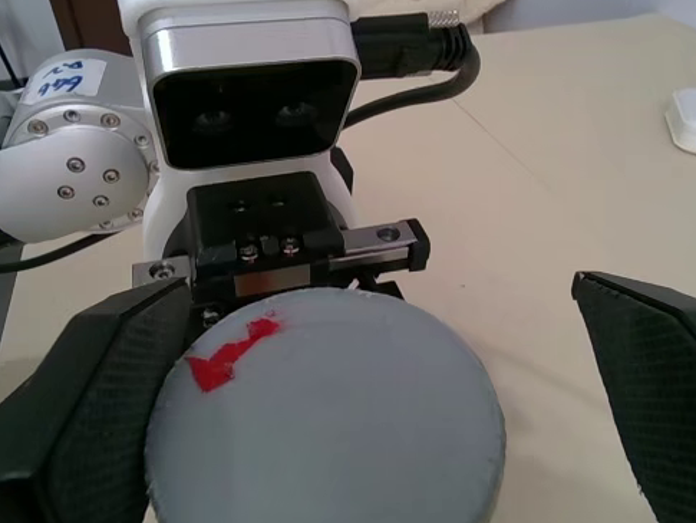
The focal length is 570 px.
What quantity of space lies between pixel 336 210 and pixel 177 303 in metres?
0.09

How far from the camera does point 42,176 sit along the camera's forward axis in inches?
7.88

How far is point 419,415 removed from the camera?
3.00 inches

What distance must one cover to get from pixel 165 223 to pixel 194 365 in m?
0.09

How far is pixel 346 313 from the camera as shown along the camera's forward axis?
0.295ft

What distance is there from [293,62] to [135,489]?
80mm

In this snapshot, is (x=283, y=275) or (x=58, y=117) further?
(x=58, y=117)

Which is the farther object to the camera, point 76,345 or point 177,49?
point 177,49

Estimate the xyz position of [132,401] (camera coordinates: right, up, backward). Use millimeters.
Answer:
(-27, -18, -72)

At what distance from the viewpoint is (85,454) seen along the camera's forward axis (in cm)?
6.0

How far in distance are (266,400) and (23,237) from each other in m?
0.18

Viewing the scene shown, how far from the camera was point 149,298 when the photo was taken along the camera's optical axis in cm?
7.9

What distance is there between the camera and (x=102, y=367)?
0.216 ft

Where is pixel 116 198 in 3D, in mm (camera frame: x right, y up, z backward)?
(-88, 24, -214)

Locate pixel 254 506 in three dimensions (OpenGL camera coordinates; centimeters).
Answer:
(-1.1, -2.9, -6.8)

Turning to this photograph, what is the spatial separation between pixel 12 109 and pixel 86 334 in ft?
0.64

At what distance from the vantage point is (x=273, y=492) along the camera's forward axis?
0.227 ft

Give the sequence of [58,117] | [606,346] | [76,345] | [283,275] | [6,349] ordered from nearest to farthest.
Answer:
[76,345], [606,346], [283,275], [58,117], [6,349]

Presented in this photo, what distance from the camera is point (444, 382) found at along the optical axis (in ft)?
0.27

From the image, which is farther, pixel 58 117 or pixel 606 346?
pixel 58 117

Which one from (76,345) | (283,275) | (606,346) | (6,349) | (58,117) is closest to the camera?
(76,345)

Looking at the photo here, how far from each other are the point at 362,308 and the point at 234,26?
6.0cm

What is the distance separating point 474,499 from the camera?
0.225 feet
